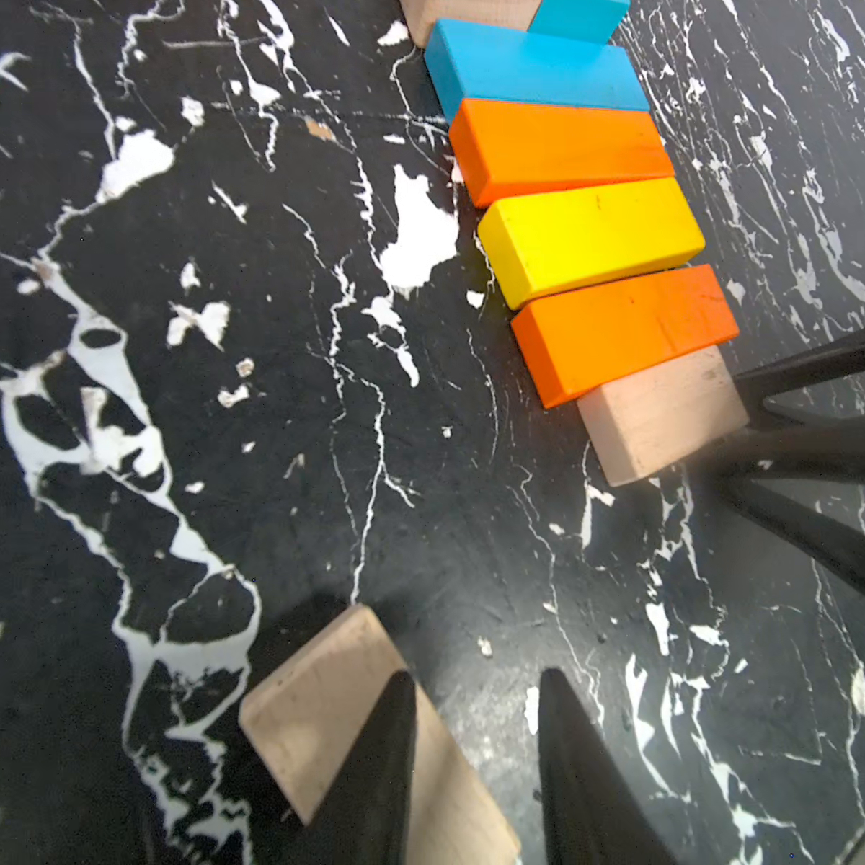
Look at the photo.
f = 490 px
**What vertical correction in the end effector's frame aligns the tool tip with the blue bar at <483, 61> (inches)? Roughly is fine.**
5 in up.

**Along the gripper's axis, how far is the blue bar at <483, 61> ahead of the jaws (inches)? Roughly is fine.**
5 in.

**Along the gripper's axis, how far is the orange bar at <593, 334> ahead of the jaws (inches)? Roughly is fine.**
3 in.

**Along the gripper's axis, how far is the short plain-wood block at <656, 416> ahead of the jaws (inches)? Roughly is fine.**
3 in.

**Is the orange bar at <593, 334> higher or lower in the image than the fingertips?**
Higher.

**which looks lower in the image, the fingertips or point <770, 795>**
Point <770, 795>.

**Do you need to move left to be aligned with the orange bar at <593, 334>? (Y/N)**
N.

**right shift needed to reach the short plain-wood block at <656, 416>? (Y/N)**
Y.

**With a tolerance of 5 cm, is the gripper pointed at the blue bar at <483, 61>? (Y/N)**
N.

